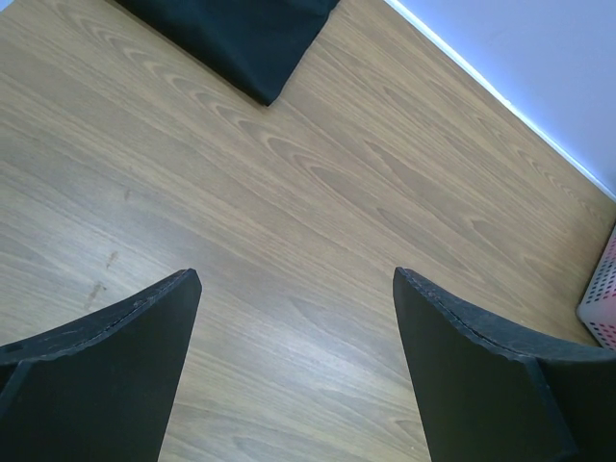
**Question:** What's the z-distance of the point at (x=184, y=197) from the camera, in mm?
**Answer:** roughly 358 millimeters

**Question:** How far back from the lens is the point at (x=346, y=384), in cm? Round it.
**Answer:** roughly 38 centimeters

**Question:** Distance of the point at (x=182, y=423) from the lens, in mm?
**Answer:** roughly 315 millimeters

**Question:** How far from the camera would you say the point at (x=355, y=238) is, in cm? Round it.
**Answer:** roughly 43 centimeters

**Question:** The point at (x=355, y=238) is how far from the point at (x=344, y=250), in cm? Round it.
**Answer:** roughly 2 centimeters

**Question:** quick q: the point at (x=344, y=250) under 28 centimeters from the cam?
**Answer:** no

